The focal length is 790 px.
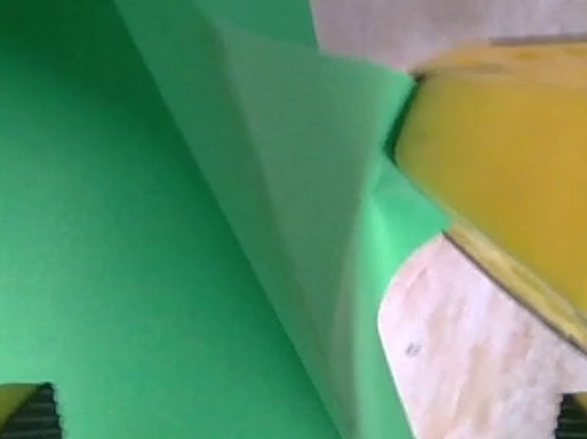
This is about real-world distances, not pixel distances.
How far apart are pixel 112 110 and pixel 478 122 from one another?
6.5cm

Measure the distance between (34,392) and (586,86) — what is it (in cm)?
8.2

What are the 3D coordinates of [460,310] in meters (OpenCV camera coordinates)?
(0.070, 0.038, 0.331)

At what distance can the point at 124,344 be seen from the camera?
153 mm

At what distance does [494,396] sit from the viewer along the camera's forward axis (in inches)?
15.76

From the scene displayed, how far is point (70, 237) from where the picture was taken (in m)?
0.137

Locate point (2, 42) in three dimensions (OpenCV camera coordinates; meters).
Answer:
(-0.044, -0.027, 0.118)

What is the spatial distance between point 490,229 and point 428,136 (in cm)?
1.6

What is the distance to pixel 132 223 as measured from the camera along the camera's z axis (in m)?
0.149

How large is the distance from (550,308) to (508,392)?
1.023ft

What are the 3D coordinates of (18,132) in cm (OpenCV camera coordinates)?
(-4.4, -1.4, 12.4)

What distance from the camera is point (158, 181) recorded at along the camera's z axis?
153 mm

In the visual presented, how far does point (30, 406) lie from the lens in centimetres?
8.8

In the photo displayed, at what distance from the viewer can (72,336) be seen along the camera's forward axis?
14.3 centimetres

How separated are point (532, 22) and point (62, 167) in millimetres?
272

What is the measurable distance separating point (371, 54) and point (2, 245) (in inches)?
5.06

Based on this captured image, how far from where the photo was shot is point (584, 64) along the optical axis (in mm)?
128

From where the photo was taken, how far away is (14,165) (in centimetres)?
12.5
